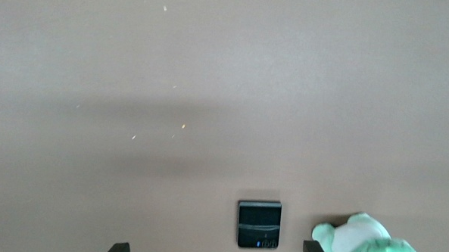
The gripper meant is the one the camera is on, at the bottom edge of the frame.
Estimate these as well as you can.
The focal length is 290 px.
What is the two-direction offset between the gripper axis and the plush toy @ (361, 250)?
6.8 inches to the right, then 4.2 inches down
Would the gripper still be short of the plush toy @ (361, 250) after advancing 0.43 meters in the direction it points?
No
